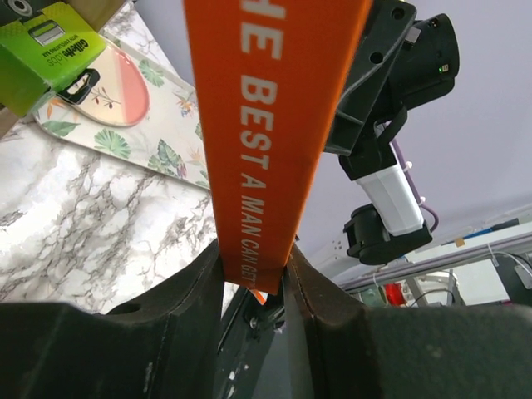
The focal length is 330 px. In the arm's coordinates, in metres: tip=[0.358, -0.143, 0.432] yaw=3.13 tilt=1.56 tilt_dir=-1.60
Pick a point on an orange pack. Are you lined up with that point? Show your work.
Orange pack: at (272, 60)
Going straight down, the gripper lands: left of the image
Gap right in the image ≈ -0.077 m (measured in the arm's xy plane; from this camera angle, the point appears right of the landing spot)
Gap up in the image ≈ -0.030 m
Image right, in the arm's axes = (cos(yaw), sin(yaw)) = (cos(3.13), sin(3.13)) = (-1.000, 0.012)
Image up, in the arm's axes = (-sin(yaw), cos(yaw)) = (-0.012, -1.000)
Move = gap right × image right + gap up × image up = -0.077 × (-1.000, 0.012) + (-0.030) × (-0.012, -1.000) = (0.077, 0.029) m
Target = tip + move = (0.358, -0.143) + (0.077, 0.029) = (0.435, -0.114) m
Distance to move = √(0.077² + 0.029²) = 0.082 m
Lined up (within 0.02 m)? 0.082 ≥ 0.02, so no
